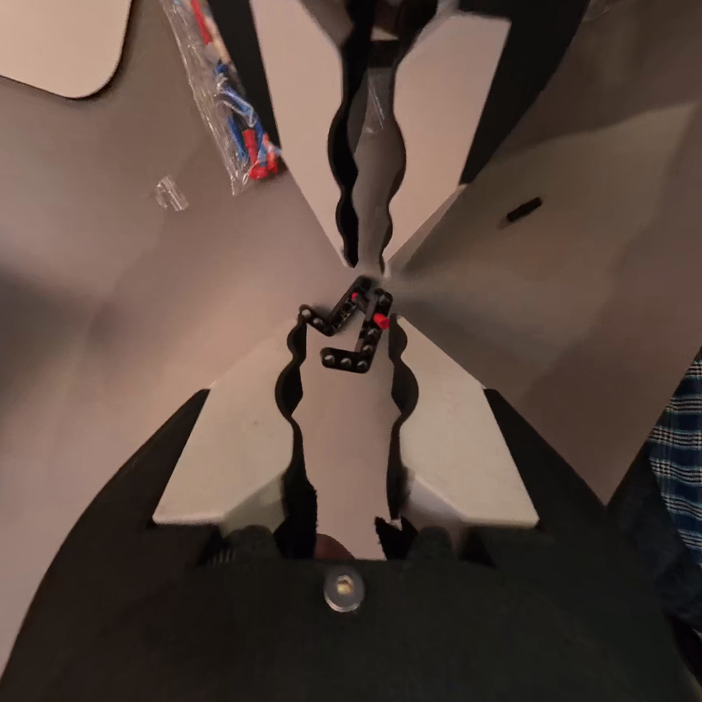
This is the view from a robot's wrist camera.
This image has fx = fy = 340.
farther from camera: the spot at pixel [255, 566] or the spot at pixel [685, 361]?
spot at pixel [685, 361]
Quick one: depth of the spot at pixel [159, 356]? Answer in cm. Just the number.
20.9
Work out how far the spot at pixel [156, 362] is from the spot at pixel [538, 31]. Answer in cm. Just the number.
22.6
